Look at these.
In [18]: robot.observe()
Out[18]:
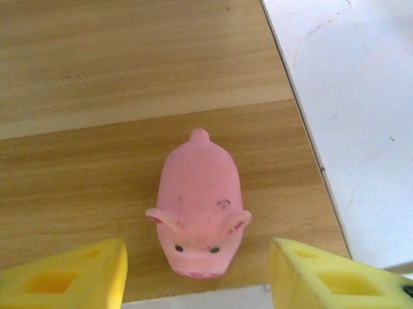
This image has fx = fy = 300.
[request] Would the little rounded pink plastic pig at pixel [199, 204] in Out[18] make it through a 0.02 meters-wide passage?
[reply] no
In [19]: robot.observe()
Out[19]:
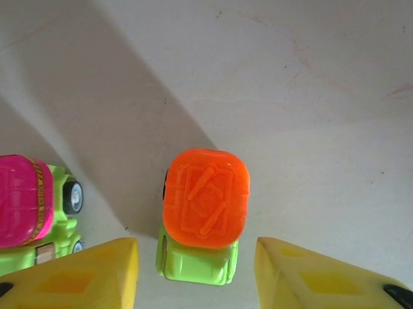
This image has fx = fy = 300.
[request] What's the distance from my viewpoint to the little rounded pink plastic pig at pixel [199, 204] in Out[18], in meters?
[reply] about 0.100 meters
